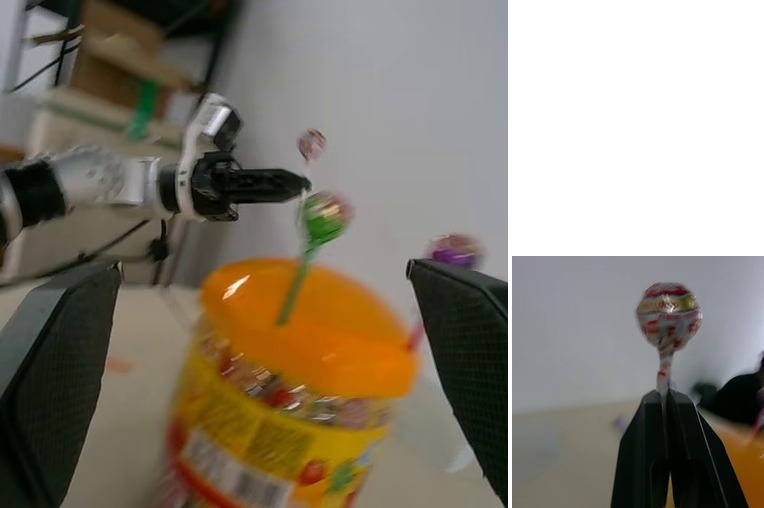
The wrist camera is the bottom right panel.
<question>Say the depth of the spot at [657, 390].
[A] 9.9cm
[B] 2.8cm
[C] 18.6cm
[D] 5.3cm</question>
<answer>A</answer>
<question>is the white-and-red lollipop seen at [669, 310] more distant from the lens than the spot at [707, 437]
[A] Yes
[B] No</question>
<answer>A</answer>
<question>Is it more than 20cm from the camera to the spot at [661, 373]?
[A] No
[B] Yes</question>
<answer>A</answer>
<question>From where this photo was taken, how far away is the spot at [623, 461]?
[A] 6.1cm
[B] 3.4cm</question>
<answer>A</answer>
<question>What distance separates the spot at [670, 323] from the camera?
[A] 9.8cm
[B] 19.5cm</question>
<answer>A</answer>
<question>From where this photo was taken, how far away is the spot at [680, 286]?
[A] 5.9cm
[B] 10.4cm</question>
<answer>B</answer>
